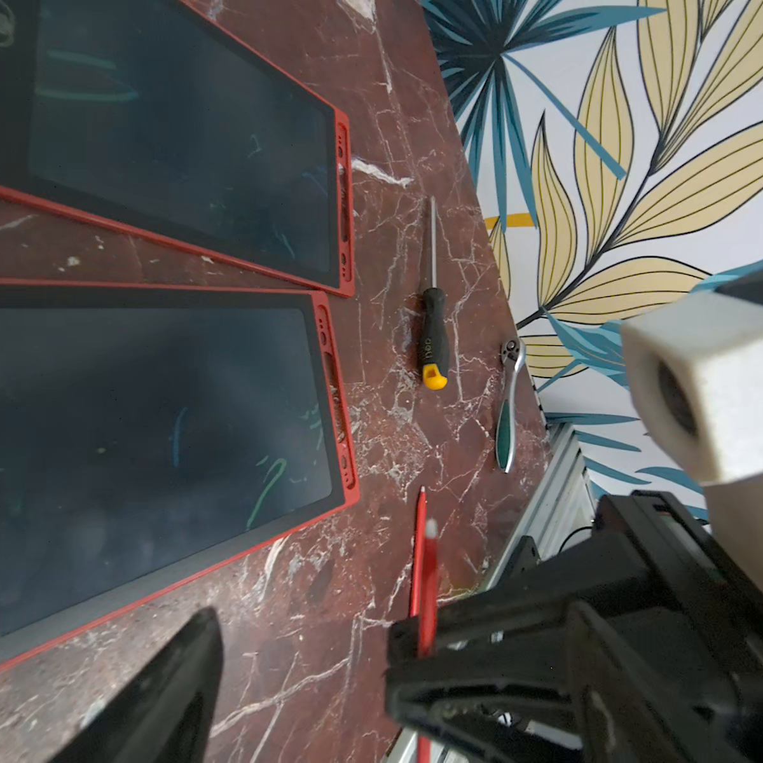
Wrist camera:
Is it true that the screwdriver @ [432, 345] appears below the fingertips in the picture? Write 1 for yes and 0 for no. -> 0.
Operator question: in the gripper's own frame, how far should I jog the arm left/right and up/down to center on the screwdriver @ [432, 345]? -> 1 inch to the right; 2 inches down.
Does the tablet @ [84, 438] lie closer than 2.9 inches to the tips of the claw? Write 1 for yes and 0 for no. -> 0
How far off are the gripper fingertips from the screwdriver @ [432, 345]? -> 11 inches.
